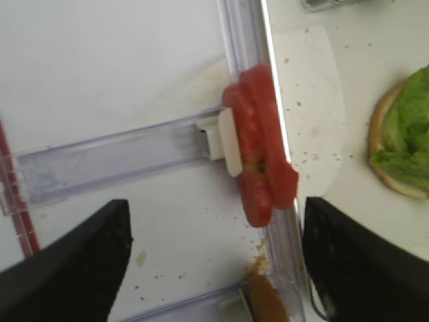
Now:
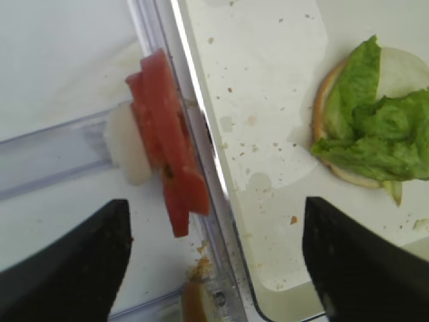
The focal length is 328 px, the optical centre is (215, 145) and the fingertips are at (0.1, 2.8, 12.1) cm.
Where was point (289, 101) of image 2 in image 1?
[350, 117]
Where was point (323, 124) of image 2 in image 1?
[381, 138]
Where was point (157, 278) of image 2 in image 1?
[218, 271]
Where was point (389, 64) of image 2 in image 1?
out of view
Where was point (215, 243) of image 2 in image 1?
[274, 242]
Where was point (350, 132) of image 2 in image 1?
[405, 146]
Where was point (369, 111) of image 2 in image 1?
[421, 129]
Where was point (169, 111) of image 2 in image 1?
[274, 114]
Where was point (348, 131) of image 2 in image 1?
[403, 145]
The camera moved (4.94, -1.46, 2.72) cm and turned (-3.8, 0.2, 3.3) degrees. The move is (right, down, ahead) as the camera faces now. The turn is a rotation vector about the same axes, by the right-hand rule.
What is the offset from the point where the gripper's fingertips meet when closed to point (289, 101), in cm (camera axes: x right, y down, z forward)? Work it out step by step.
Same point in image 1: (350, 117)
Lens distortion: small
Corrected for the turn = (350, 117) rotated by (3.8, -0.2, -3.3) degrees = (347, 87)
Disparity in x = 347 − 289 = 58 px
Pixels from centre = 347 − 215 = 132 px
Depth = (focal length × move right − pixels from centre × move ahead) ÷ disparity = (328 × 4.94 − 132 × 2.72) ÷ 58 = (1620.32 − 359.04) ÷ 58 = 1261.28 ÷ 58 = 21.7 cm
Right of the camera = (x − centre x) × depth ÷ focal length = (289 − 215) × 21.7 ÷ 328 = 4.9 cm
Down from the camera = (y − centre y) × depth ÷ focal length = (101 − 145) × 21.7 ÷ 328 = -2.9 cm
From the fingertips = (right, down, depth) − fingertips = (4.9, -2.9, 21.7) − (0.1, 2.8, 12.1) = (4.8, -5.7, 9.6) cm
Is that point where the fingertips would close? no
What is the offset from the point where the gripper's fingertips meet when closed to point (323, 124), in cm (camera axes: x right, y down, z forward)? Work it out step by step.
Same point in image 1: (381, 138)
Lens distortion: small
Corrected for the turn = (381, 138) rotated by (3.8, -0.2, -3.3) degrees = (379, 107)
Disparity in x = 379 − 323 = 56 px
Pixels from centre = 379 − 215 = 164 px
Depth = (focal length × move right − pixels from centre × move ahead) ÷ disparity = (328 × 4.94 − 164 × 2.72) ÷ 56 = (1620.32 − 446.08) ÷ 56 = 1174.24 ÷ 56 = 21.0 cm
Right of the camera = (x − centre x) × depth ÷ focal length = (323 − 215) × 21.0 ÷ 328 = 6.9 cm
Down from the camera = (y − centre y) × depth ÷ focal length = (124 − 145) × 21.0 ÷ 328 = -1.3 cm
From the fingertips = (right, down, depth) − fingertips = (6.9, -1.3, 21.0) − (0.1, 2.8, 12.1) = (6.8, -4.1, 8.9) cm
Is that point where the fingertips would close? no
